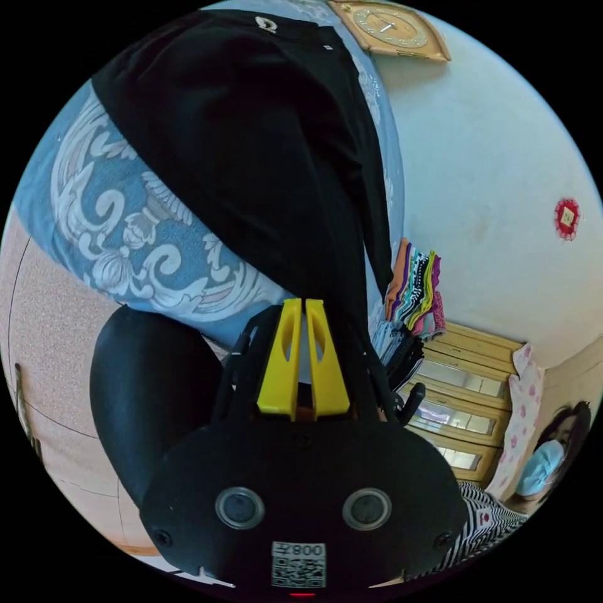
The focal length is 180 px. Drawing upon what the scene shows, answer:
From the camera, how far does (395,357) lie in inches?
67.72

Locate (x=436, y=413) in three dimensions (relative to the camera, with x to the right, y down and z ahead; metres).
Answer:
(1.974, 1.594, 1.898)

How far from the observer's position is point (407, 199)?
1.161 meters

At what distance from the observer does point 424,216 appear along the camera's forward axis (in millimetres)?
1218

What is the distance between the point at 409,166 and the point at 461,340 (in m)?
2.630

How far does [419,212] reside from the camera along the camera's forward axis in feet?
3.978

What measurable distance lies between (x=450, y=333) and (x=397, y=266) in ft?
6.366

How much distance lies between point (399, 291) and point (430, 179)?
0.937 m

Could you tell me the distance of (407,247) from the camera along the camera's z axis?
139.6 cm

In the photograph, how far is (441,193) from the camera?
37.12 inches

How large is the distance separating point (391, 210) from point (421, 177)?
1.847 feet

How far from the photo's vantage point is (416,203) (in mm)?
1150

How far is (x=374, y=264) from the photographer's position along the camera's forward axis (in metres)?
0.726

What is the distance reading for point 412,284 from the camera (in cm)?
128.5

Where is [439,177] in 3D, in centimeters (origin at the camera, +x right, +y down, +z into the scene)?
(99.4, -95.2, 85.6)

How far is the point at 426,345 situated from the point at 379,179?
8.708 ft

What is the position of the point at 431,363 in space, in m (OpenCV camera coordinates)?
(1.980, 0.895, 2.260)
